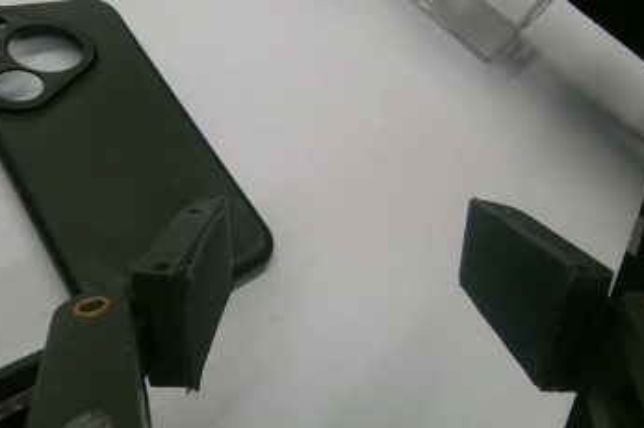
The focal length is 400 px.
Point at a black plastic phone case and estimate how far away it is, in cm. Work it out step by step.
Pixel: (108, 156)
Edge pixels: (15, 186), (175, 100)
Span in the image = √((175 - 15)² + (186 - 100)²) = 182 px
True span ≈ 7.5 cm
Distance from the camera = focal length × true span / span in the image = 400 × 7.5 / 182 = 16.5 cm
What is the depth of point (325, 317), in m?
0.17
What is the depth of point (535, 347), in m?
0.08
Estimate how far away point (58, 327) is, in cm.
6.3
